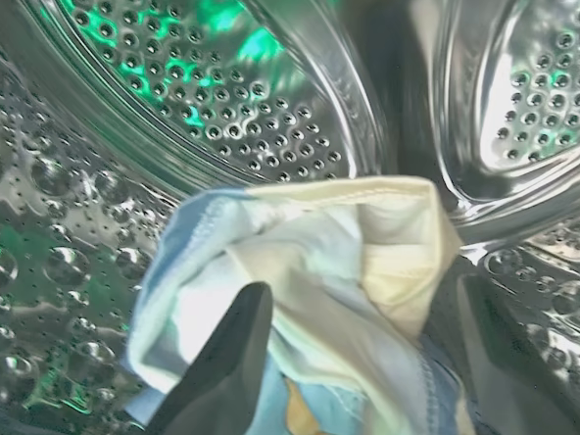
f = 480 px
1. How far would I have to move to get from the point at (493, 46) to the point at (299, 12) in a straight line?
a. 241 mm b. 117 mm
b
2. Work out how far the point at (456, 189) is from the camera's viewpoint.
a. 323 mm b. 213 mm c. 140 mm
a
3. How far is the point at (406, 139) located from the point at (456, 189)?
a. 12 mm b. 24 mm c. 50 mm
c
4. Report the point-to-point distance between the point at (48, 181) and the point at (428, 78).
a. 141 mm b. 233 mm
b
5. Let me know the depth of the point at (299, 12).
a. 1302 mm b. 289 mm c. 613 mm
b
6. How far from the camera would you say the point at (412, 163) is?
a. 323 mm b. 166 mm
a
7. Distance of the point at (406, 139) from the lens?
a. 897 mm b. 187 mm c. 532 mm d. 316 mm
d
8. In this picture, how far from the camera is the point at (493, 46)?
a. 158 mm b. 275 mm c. 91 mm
b
